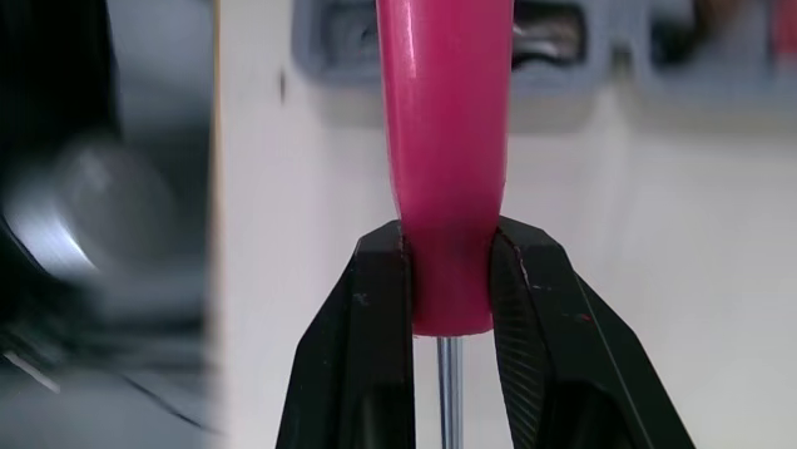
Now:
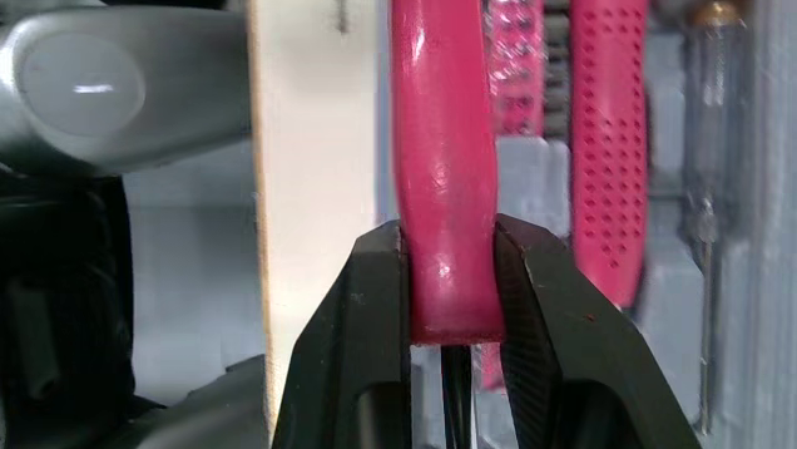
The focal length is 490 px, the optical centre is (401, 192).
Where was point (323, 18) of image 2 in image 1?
out of view
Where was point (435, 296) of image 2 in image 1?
moved
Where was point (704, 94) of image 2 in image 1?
out of view
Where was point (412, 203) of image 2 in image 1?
moved
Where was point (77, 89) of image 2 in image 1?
out of view
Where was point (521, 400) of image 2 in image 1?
on the gripper
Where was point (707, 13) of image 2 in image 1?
out of view
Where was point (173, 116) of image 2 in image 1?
out of view
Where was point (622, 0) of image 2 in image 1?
out of view
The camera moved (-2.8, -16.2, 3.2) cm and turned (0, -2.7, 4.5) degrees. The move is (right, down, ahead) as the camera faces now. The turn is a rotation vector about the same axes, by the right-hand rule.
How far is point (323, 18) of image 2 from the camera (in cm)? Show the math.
Same point in image 1: out of view, so can't triangulate
Depth ≈ 16.9 cm
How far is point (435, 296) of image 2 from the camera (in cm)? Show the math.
Same point in image 1: it moved, so can't triangulate
Depth ≈ 8.3 cm
